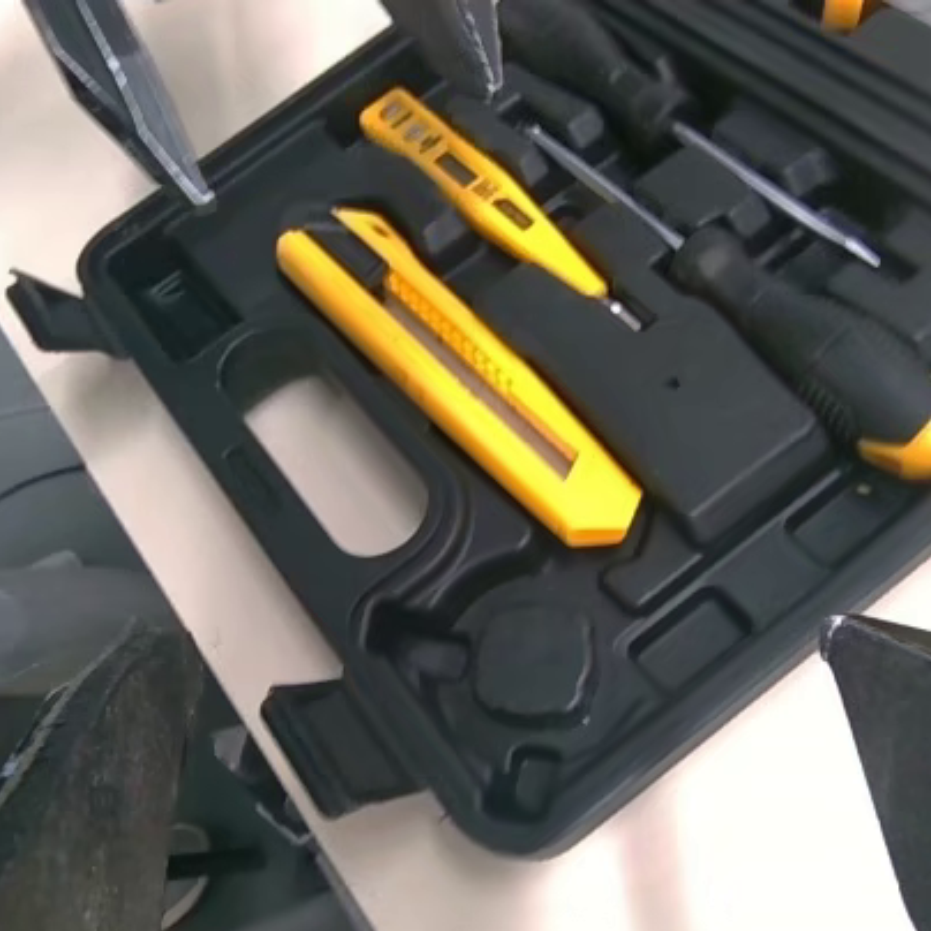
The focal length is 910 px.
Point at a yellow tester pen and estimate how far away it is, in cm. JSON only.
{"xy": [581, 496], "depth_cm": 21.5}
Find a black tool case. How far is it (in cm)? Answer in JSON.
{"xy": [531, 678], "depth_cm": 20.1}
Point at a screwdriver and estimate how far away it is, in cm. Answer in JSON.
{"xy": [867, 385], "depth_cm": 20.1}
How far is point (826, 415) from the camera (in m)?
0.210
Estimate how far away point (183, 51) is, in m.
0.356
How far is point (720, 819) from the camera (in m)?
0.191
